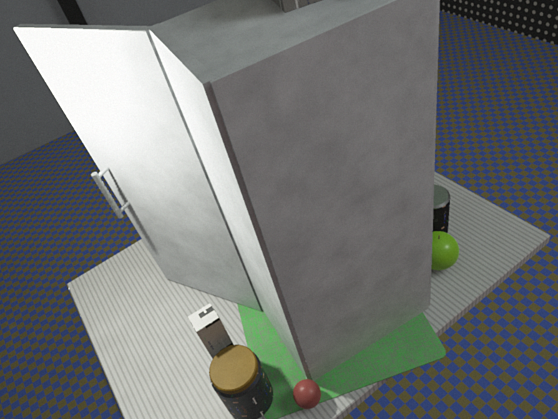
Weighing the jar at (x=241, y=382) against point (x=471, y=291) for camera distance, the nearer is the jar at (x=241, y=382).
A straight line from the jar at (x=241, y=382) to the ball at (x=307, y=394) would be 122mm long.
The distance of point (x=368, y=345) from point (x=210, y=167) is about 467mm.
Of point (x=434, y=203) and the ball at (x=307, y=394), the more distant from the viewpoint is point (x=434, y=203).
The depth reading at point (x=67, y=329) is 2051mm.
